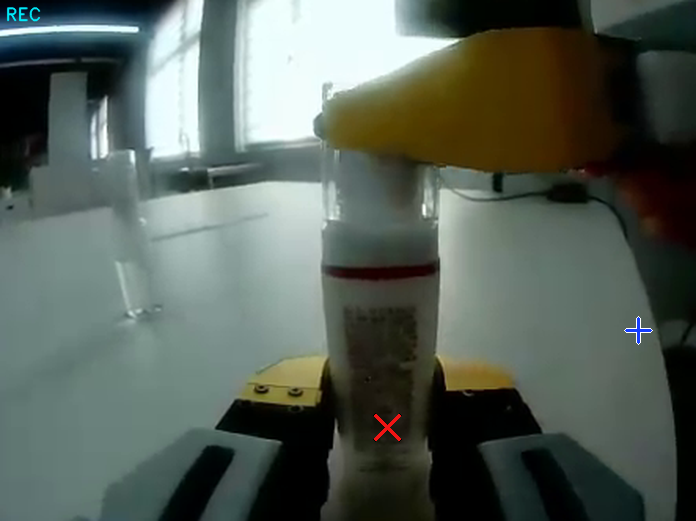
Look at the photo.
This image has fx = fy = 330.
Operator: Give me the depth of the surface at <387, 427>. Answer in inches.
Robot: 3.3
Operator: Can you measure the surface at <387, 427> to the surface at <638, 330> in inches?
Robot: 6.9
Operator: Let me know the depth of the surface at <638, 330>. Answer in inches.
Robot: 5.7
